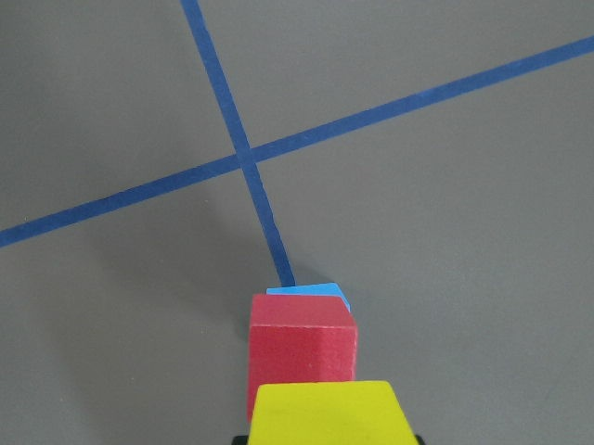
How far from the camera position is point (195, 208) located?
287 mm

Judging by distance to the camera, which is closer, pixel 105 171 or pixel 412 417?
pixel 105 171

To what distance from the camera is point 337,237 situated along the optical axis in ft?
0.973

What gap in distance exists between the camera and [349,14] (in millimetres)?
277

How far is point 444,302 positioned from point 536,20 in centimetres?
20.1

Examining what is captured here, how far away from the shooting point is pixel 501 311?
0.312 metres

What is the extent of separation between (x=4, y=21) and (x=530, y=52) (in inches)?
13.34

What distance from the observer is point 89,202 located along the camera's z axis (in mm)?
282

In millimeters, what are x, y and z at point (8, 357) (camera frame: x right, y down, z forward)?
(-197, 91, 292)

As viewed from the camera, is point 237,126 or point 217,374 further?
point 217,374

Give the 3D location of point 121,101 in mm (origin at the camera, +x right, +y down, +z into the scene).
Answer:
(-112, -79, 275)

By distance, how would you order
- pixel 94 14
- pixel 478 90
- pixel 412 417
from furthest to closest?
pixel 412 417, pixel 478 90, pixel 94 14

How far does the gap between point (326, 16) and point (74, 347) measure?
27.8 centimetres

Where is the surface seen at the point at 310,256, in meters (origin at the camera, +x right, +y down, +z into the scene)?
(0.009, 0.022, 0.297)

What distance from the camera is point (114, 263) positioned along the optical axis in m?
0.289

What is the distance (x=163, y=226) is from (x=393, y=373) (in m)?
0.193

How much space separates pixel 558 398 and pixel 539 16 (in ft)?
0.906

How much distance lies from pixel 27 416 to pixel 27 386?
0.91 inches

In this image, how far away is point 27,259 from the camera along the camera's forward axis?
0.284 m

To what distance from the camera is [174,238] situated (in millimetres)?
289

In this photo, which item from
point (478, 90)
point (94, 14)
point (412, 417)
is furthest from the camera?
point (412, 417)

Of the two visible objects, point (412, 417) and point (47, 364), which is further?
point (412, 417)

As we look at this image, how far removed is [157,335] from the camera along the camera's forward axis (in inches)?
11.70
